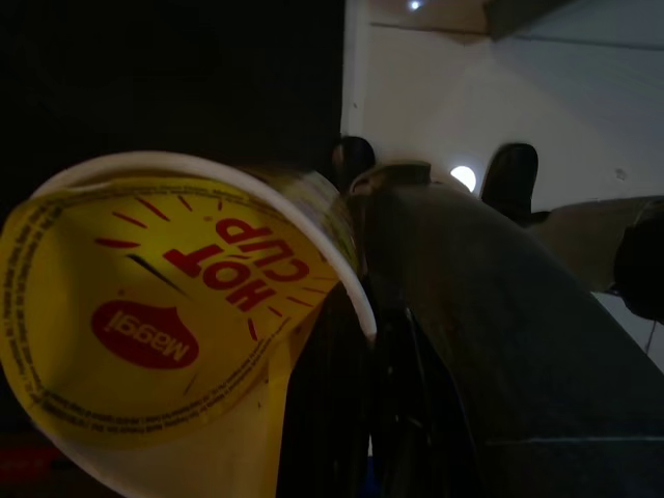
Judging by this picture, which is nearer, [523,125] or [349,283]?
[349,283]

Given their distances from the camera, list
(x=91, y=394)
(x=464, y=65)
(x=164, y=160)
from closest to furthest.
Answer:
(x=164, y=160) < (x=91, y=394) < (x=464, y=65)

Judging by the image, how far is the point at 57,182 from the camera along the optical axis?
7.8cm

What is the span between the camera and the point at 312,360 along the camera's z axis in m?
0.074

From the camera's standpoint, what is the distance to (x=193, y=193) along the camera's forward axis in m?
0.088

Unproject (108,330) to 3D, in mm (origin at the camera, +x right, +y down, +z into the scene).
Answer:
(-57, 22, 107)

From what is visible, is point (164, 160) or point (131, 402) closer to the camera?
point (164, 160)

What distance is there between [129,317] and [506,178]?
0.584 meters

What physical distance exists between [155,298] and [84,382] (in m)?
0.026

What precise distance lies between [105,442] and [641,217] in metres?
0.353

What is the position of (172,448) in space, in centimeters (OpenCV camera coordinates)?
(-4.2, 5.4, 11.2)

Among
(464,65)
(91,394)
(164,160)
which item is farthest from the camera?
(464,65)

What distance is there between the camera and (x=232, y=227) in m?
0.109

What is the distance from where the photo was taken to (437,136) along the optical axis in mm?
628

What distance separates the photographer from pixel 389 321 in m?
0.081

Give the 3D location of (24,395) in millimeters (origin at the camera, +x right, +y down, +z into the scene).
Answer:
(-66, 33, 91)

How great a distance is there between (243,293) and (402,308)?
0.062 metres

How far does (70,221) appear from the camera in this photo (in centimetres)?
8.8

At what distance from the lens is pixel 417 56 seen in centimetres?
59.1

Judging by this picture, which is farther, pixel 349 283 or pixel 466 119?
pixel 466 119

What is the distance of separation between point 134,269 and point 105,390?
0.031 m

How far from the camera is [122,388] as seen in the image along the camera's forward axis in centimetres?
10.9

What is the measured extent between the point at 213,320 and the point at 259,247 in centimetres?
2.9
